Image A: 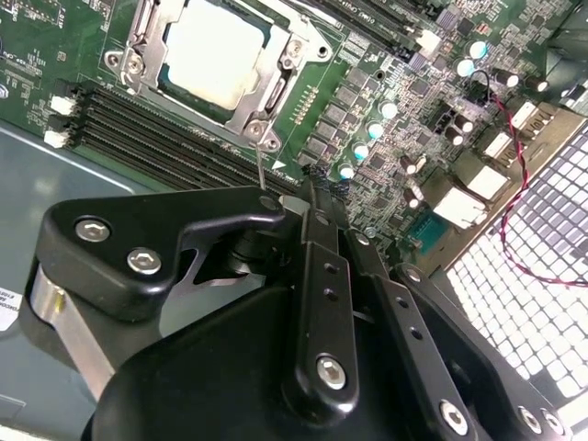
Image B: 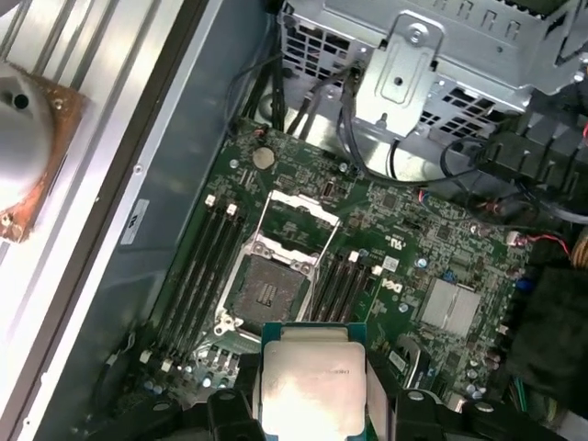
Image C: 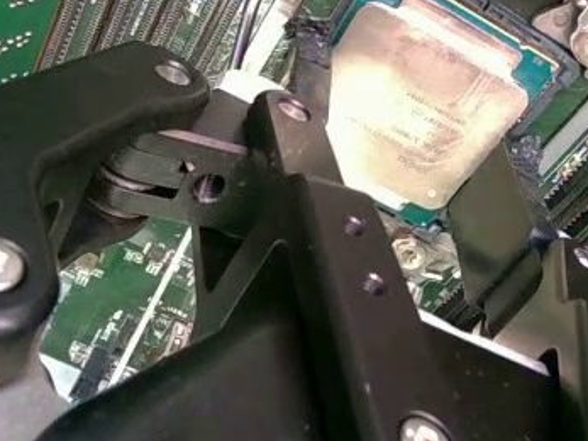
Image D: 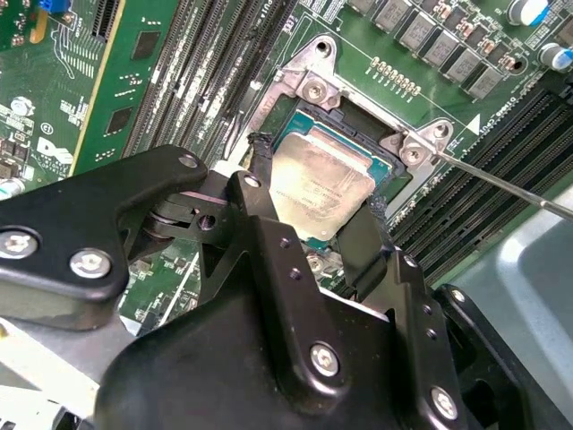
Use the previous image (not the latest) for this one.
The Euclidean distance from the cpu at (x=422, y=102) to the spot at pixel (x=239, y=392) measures 0.093 meters.
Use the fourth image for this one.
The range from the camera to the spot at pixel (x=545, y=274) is 0.146 meters.
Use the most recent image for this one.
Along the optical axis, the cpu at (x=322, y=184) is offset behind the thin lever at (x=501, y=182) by 0.039 meters.
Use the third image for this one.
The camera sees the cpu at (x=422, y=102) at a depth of 0.142 meters.
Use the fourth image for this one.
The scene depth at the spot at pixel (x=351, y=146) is 0.142 meters.
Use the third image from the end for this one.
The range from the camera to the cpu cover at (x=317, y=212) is 0.289 meters.
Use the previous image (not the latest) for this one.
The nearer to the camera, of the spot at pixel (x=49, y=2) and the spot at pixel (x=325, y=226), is the spot at pixel (x=325, y=226).
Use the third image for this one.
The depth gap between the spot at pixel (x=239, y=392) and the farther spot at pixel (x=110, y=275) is 0.136 meters.
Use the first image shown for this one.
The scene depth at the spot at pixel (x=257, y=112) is 0.197 meters.
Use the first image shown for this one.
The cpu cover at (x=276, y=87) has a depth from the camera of 0.189 meters.
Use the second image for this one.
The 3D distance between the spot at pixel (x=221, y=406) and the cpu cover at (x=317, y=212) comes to 0.203 meters.
